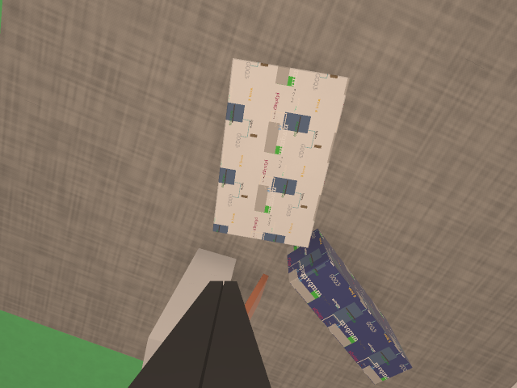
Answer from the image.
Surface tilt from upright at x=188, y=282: 0 degrees
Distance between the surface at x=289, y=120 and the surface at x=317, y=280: 0.151 meters
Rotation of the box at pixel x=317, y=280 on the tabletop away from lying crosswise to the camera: 53 degrees
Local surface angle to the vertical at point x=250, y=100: 90 degrees
